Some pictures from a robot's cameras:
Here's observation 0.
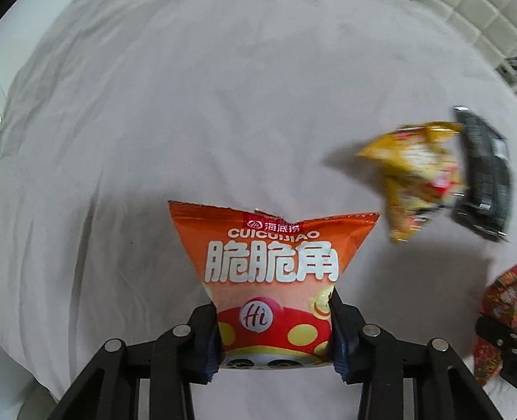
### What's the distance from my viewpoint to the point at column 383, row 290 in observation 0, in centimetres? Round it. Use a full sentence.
From the lens, the point at column 383, row 290 in observation 0 is about 14cm away.

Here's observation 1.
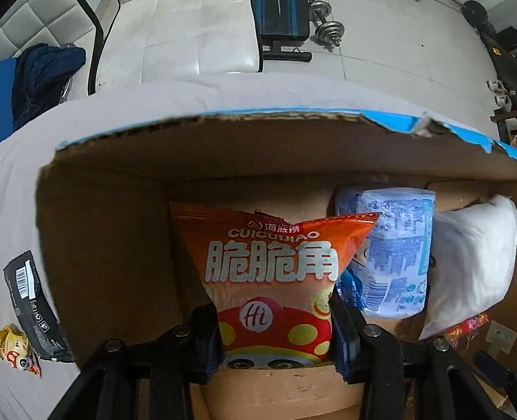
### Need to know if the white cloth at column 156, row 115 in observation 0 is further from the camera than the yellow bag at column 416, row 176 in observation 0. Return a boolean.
true

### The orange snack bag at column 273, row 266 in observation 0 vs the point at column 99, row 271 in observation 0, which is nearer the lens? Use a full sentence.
Looking at the orange snack bag at column 273, row 266 in observation 0 and the point at column 99, row 271 in observation 0, the camera sits closer to the orange snack bag at column 273, row 266 in observation 0.

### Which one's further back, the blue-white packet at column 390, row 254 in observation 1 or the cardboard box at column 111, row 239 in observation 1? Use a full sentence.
Comparing the cardboard box at column 111, row 239 in observation 1 and the blue-white packet at column 390, row 254 in observation 1, the more distant object is the blue-white packet.

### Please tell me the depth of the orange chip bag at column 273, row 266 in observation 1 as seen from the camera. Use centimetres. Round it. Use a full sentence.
The range from the camera to the orange chip bag at column 273, row 266 in observation 1 is 8cm.

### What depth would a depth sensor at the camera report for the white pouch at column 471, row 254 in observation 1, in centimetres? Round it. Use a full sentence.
The white pouch at column 471, row 254 in observation 1 sits 12cm from the camera.

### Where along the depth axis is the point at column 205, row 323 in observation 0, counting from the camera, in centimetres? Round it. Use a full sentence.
The z-distance from the camera to the point at column 205, row 323 in observation 0 is 8cm.

